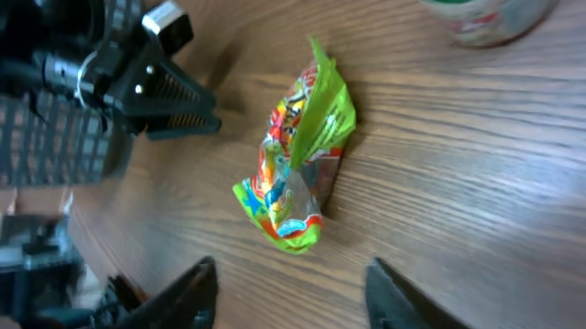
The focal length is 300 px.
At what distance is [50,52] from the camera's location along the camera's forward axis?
0.861 ft

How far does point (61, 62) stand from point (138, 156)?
295mm

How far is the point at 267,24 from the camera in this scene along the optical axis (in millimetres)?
340

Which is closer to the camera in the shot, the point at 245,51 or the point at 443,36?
the point at 443,36

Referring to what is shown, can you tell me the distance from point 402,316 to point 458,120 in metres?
0.173

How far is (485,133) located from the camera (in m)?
0.189

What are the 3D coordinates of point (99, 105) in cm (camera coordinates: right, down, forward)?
(-17.5, -5.3, 26.5)

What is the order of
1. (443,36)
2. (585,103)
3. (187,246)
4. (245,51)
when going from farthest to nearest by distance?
(187,246), (245,51), (443,36), (585,103)

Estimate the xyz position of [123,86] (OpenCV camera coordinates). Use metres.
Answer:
(-0.142, -0.065, 0.246)

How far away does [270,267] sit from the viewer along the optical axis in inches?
11.68

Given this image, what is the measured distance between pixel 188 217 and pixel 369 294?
358 millimetres

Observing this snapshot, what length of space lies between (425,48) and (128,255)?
0.553 metres

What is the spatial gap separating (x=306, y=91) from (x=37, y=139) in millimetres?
470

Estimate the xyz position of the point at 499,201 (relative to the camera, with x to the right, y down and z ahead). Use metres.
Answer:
(0.126, 0.022, 0.181)

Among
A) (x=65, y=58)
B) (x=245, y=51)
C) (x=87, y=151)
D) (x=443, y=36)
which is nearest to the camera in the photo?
(x=443, y=36)

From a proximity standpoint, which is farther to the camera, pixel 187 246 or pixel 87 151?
pixel 87 151

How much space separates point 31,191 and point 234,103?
0.793 meters

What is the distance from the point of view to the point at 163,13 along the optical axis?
300 mm

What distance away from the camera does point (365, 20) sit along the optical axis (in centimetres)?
25.5

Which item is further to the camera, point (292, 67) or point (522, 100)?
point (292, 67)

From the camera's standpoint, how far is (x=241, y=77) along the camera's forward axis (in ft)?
1.181

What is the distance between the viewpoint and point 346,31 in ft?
0.875

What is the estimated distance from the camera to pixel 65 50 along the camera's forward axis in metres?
0.265
